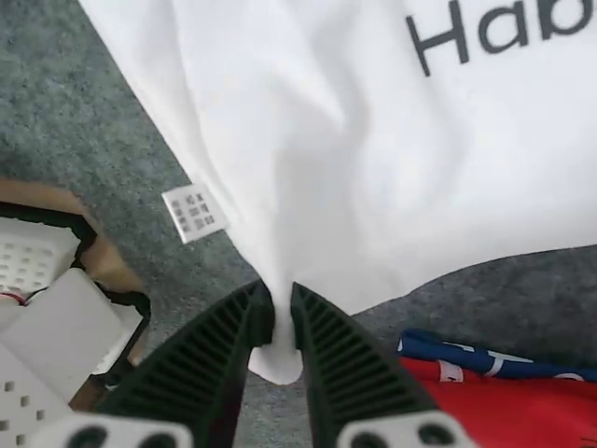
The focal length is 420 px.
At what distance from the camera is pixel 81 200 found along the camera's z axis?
0.689 feet

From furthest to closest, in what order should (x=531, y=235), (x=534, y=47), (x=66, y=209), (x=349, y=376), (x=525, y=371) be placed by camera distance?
1. (x=66, y=209)
2. (x=525, y=371)
3. (x=531, y=235)
4. (x=534, y=47)
5. (x=349, y=376)

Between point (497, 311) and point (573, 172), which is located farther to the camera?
point (497, 311)

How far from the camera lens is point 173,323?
24.3cm

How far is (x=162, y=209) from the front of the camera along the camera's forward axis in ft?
0.666

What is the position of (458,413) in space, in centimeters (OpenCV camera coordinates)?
(6.4, 8.0, 17.8)

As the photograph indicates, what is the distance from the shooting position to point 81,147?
7.66 inches

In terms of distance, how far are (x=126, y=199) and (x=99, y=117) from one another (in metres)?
0.040

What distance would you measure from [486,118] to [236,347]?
0.364 feet

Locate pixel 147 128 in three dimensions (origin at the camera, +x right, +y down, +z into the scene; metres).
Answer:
(-0.069, -0.042, 0.182)

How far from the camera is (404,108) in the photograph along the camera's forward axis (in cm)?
14.7

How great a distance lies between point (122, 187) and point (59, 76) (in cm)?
5.3

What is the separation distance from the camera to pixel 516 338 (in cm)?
19.7

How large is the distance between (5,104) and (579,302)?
269 mm

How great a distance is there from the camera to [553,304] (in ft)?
0.601

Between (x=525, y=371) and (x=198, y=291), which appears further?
(x=198, y=291)

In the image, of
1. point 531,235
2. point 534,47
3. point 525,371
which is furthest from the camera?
point 525,371

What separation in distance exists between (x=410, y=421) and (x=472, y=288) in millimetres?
126

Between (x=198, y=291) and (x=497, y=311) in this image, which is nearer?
(x=497, y=311)

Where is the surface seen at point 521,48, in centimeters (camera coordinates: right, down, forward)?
(6.7, -5.5, 13.2)

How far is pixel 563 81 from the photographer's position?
13.5 cm

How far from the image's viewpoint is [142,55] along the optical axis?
0.481 feet

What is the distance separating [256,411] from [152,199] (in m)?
0.153
